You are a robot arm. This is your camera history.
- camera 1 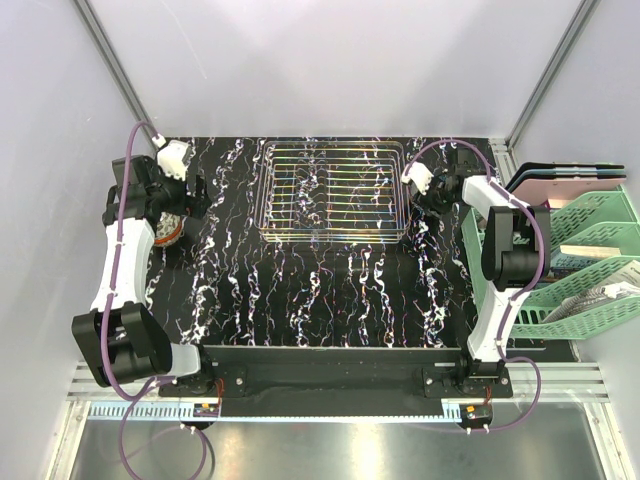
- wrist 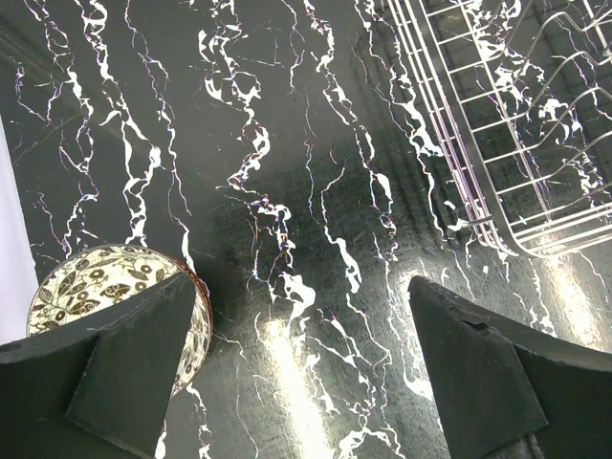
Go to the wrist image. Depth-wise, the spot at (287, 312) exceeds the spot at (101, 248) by 101 millimeters.
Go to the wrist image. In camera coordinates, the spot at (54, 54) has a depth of 382 millimeters.
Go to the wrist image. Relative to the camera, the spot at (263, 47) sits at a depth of 376 millimeters.
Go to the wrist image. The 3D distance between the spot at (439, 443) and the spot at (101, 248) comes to 319 millimeters.
